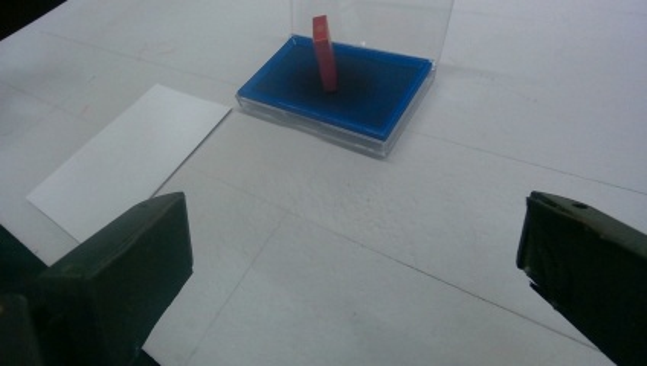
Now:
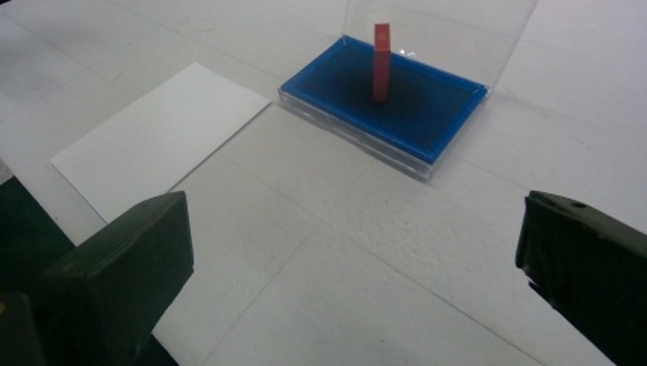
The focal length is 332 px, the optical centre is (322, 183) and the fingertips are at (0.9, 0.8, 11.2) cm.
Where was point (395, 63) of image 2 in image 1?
[342, 52]
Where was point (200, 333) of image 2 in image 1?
[182, 334]
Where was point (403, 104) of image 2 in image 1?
[353, 89]
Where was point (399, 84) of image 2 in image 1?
[348, 71]
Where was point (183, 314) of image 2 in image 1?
[165, 320]
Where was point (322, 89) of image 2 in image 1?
[279, 89]
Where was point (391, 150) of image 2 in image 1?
[347, 134]
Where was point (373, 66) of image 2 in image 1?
[317, 57]
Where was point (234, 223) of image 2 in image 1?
[205, 227]
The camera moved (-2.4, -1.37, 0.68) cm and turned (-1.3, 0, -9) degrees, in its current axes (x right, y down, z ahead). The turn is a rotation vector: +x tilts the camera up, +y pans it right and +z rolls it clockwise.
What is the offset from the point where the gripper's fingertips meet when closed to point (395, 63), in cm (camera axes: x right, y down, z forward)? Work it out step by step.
Match in image 1: (342, 52)
Lens distortion: small
Without the rotation = (342, 52) rotated by (1.3, 0, 9) degrees = (363, 48)
Disparity in x = 363 - 395 = -32 px
Pixels from centre = 363 - 322 = 41 px
Depth = (focal length * move right - pixels from centre * move ahead) / disparity = (332 * (-2.4) - 41 * 0.68) / (-32) = (-796.8 - 27.88) / (-32) = -824.68 / (-32) = 25.8 cm
Right of the camera = (x - centre x) * depth / focal length = (395 - 322) * 25.8 / 332 = 5.7 cm
Down from the camera = (y - centre y) * depth / focal length = (63 - 183) * 25.8 / 332 = -9.3 cm
Offset = (right, down, depth) - fingertips = (5.7, -9.3, 25.8) - (0.9, 0.8, 11.2) = (4.8, -10.1, 14.6) cm
If I closed now, would that point be between the fingertips? no
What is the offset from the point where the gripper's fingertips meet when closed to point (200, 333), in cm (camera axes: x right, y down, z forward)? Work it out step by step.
Match in image 1: (182, 334)
Lens distortion: small
Without the rotation = (182, 334) rotated by (1.3, 0, 9) degrees = (162, 302)
Disparity in x = 162 - 200 = -38 px
Pixels from centre = 162 - 322 = -160 px
Depth = (focal length * move right - pixels from centre * move ahead) / disparity = (332 * (-2.4) - (-160) * 0.68) / (-38) = (-796.8 - (-108.8)) / (-38) = -688 / (-38) = 18.1 cm
Right of the camera = (x - centre x) * depth / focal length = (200 - 322) * 18.1 / 332 = -6.7 cm
Down from the camera = (y - centre y) * depth / focal length = (333 - 183) * 18.1 / 332 = 8.2 cm
Offset = (right, down, depth) - fingertips = (-6.7, 8.2, 18.1) - (0.9, 0.8, 11.2) = (-7.6, 7.4, 6.9) cm
If I closed now, would that point be between the fingertips? no
